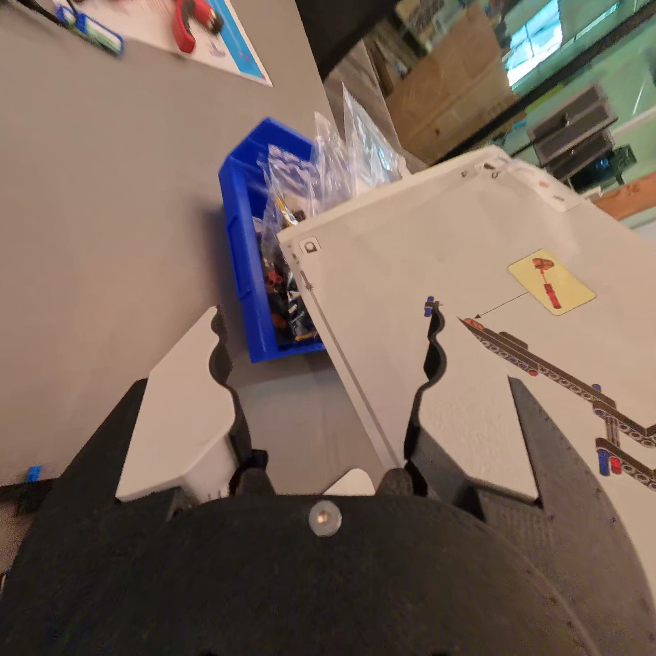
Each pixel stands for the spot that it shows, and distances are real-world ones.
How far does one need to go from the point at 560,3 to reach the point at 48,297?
6042mm

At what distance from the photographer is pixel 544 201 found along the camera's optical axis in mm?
183

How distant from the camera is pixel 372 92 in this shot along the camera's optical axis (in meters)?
2.79

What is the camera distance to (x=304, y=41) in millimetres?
599

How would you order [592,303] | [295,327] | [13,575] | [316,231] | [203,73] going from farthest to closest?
[203,73], [295,327], [316,231], [592,303], [13,575]

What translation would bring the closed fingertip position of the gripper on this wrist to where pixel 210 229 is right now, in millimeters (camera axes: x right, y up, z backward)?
(-125, 89, -138)

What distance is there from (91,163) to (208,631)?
1.061ft

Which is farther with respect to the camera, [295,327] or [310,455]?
[310,455]

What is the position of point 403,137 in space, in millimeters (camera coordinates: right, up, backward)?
(772, 1938, -2806)

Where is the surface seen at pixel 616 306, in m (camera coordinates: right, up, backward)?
(0.154, 0.011, -0.147)

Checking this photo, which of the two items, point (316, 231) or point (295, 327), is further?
point (295, 327)

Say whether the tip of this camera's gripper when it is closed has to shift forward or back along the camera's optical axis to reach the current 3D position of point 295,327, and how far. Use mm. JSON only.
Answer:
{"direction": "forward", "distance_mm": 113}

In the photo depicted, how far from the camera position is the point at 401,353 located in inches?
6.31

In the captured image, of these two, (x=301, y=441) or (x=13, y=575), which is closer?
(x=13, y=575)

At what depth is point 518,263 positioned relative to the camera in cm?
16.9

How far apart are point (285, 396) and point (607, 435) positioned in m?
0.24

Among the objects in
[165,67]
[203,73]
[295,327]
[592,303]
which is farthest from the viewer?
[203,73]

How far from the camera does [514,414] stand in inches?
2.90

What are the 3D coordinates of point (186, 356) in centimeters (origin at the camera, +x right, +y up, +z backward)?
(-4.7, -0.9, -9.2)

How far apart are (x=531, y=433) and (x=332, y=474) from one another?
0.28m

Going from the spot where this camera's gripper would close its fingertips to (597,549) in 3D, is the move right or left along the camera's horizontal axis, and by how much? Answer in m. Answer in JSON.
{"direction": "right", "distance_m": 0.048}

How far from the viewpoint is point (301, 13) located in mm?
686

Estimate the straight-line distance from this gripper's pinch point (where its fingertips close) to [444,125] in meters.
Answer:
3.44

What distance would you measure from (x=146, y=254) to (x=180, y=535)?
0.26 m

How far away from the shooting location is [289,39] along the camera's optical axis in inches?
21.92

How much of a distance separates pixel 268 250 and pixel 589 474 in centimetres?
27.1

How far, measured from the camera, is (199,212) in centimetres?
28.8
